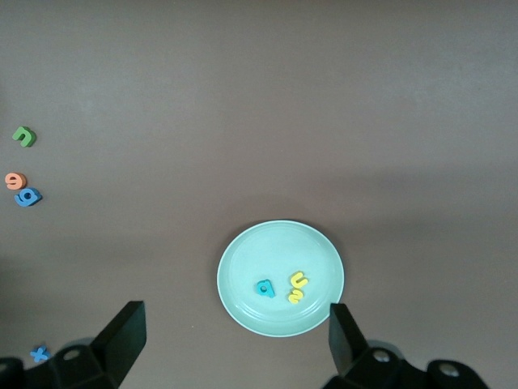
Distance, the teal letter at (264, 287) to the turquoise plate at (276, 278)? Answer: About 2.5 centimetres
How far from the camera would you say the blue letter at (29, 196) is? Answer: About 48.3 centimetres
